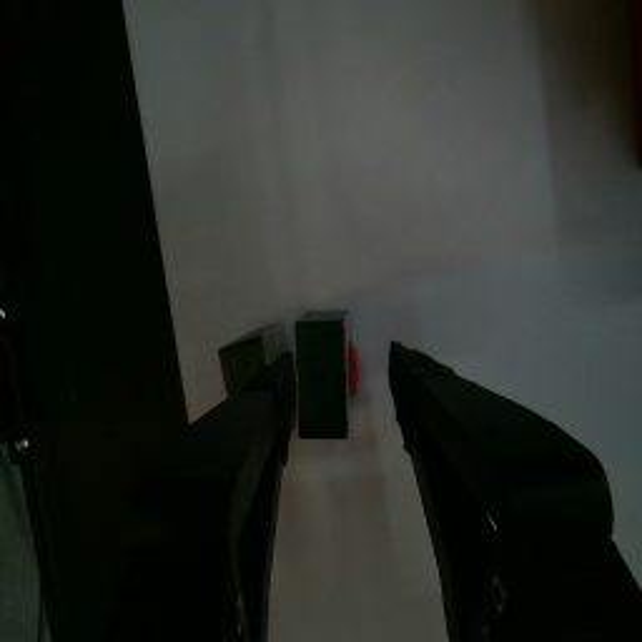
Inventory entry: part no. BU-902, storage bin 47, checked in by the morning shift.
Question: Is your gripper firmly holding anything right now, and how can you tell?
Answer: No, the fingers are open, with a clear gap between the right finger and the dark block.

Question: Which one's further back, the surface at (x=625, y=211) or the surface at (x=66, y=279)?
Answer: surface at (x=66, y=279)

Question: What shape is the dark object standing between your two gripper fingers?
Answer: It is a rectangular block, taller than it is wide in the view.

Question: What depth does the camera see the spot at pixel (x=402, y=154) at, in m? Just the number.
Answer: 0.175

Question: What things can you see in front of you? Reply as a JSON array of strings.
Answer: ["two black gripper fingers", "dark rectangular block", "second dark block", "small red object", "pale surface", "large black area at the left"]

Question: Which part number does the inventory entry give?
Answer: BU-902

